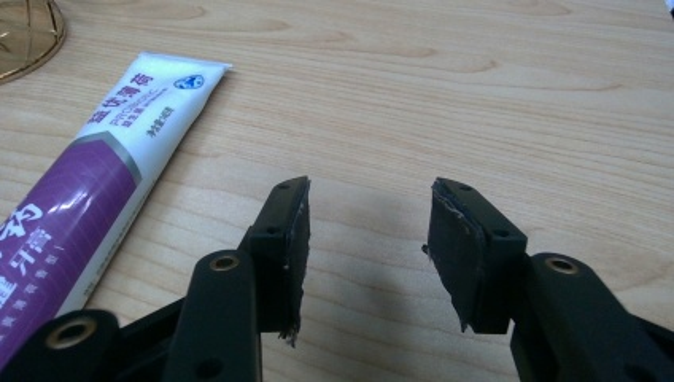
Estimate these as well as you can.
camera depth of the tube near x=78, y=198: 11 cm
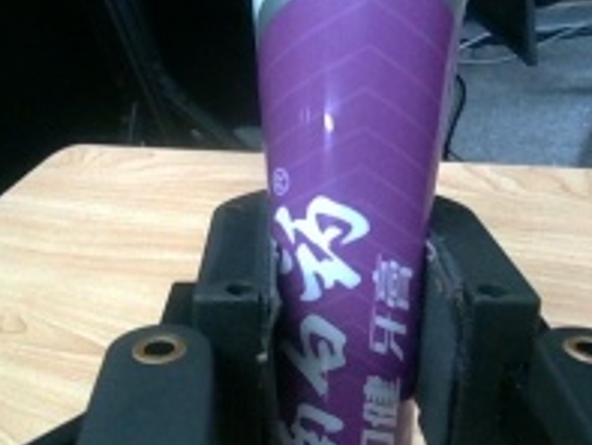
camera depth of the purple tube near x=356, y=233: 8 cm
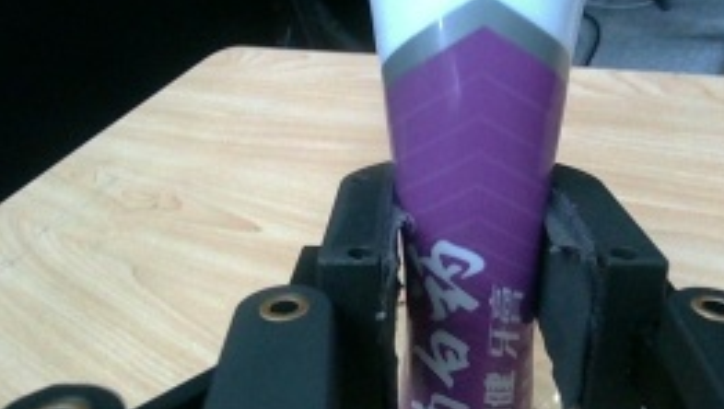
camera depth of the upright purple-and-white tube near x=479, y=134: 8 cm
